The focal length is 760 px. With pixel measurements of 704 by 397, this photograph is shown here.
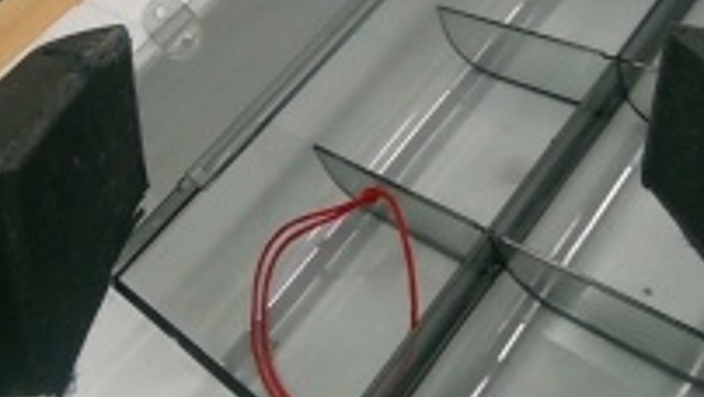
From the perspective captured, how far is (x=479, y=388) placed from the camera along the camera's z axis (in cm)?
18.0

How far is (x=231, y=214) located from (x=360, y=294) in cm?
4.1

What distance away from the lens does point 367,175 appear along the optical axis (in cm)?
19.6

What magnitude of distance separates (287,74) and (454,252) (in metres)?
0.064

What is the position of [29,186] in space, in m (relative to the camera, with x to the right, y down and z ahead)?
(-0.032, -0.001, 0.075)

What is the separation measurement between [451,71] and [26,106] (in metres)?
0.173

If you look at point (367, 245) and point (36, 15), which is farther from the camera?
point (36, 15)

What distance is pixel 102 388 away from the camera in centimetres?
21.8

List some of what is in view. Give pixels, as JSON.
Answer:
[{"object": "red band", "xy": [332, 297]}]

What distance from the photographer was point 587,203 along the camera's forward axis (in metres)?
0.197

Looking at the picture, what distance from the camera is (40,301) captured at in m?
0.079

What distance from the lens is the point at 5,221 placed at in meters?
0.072

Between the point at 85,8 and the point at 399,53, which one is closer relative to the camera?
the point at 399,53

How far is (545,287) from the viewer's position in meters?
0.177

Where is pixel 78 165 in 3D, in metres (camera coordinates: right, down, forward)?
(-0.032, -0.004, 0.087)

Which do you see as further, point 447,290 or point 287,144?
point 287,144

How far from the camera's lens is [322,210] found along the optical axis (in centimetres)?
20.6
